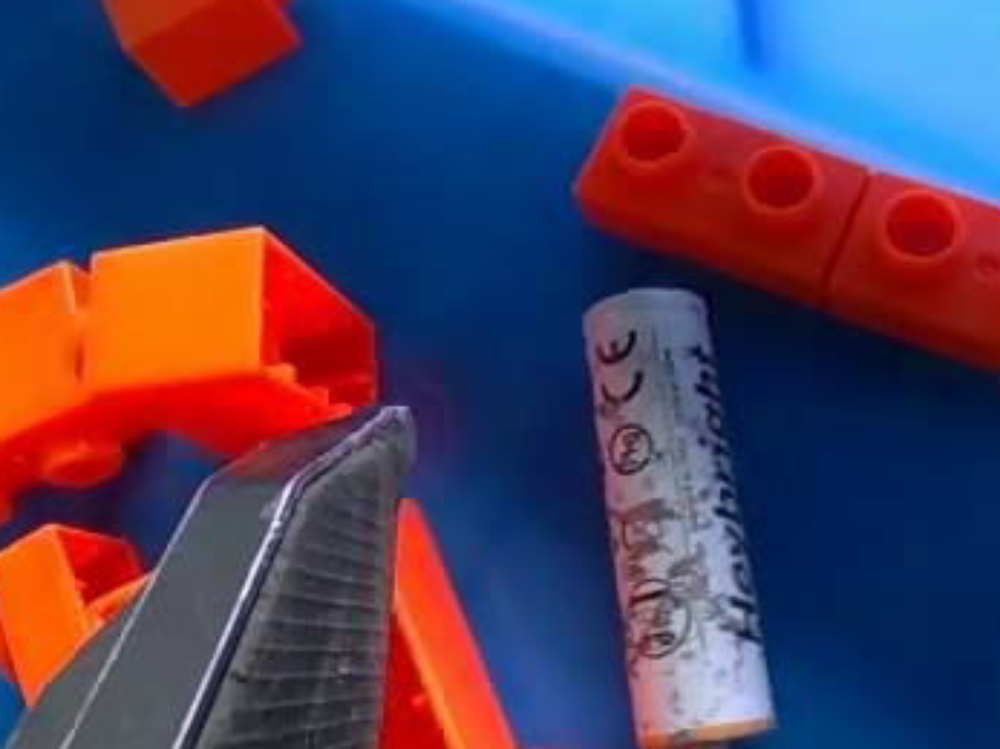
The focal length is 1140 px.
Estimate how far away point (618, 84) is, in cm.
14.9
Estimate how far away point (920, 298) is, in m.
0.124
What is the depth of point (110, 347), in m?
0.123
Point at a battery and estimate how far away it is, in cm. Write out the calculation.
Pixel: (670, 488)
Opposite edges: (610, 529), (738, 511)
Apparent span = √((738 − 610)² + (529 − 511)²) = 129 px
Actual span ≈ 1.4 cm
Depth = focal length × actual span / apparent span = 1140 × 1.4 / 129 = 12.4 cm
